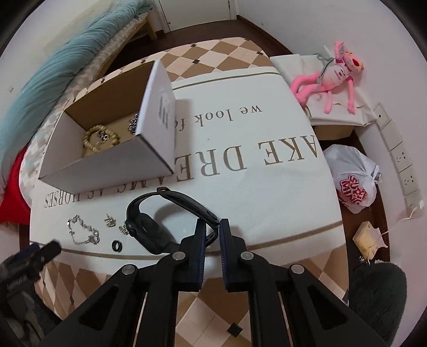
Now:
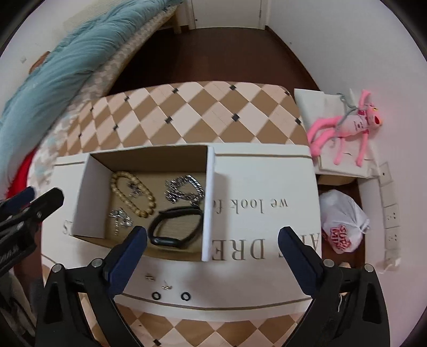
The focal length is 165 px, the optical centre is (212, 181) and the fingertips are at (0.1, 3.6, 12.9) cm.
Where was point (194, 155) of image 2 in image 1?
[144, 75]
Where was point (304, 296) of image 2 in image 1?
[332, 219]
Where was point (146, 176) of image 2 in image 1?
[113, 122]
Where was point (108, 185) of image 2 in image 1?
[81, 143]
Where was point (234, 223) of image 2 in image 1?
[200, 136]
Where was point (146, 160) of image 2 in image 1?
[108, 101]
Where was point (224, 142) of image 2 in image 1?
[185, 78]
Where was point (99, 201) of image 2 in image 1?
[70, 155]
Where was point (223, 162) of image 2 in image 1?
[184, 91]
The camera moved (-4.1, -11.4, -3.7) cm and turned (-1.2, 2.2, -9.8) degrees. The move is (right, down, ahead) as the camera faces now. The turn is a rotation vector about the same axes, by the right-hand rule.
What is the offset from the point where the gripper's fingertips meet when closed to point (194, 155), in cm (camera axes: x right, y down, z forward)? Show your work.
In image 1: (144, 75)
Lens distortion: too large to triangulate
Depth by eye ~ 19.5 cm
Right of the camera = (x - centre x) * depth / focal length = (194 - 212) * 19.5 / 165 = -2.1 cm
Down from the camera = (y - centre y) * depth / focal length = (155 - 181) * 19.5 / 165 = -3.1 cm
From the fingertips = (right, down, depth) - fingertips = (-2.1, -3.1, 19.5) - (0.1, 3.6, 12.9) = (-2.2, -6.7, 6.6) cm
Between the fingers? no
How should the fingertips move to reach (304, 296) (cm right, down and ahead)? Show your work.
In image 1: (332, 219)
Lens distortion: too large to triangulate
Depth by eye ~ 17.0 cm
Right of the camera ~ 13.6 cm
Down from the camera ~ 16.9 cm
From the fingertips = (right, down, depth) - fingertips = (13.6, 16.9, 17.0) - (0.1, 3.6, 12.9) = (13.5, 13.3, 4.1) cm
Between the fingers? no
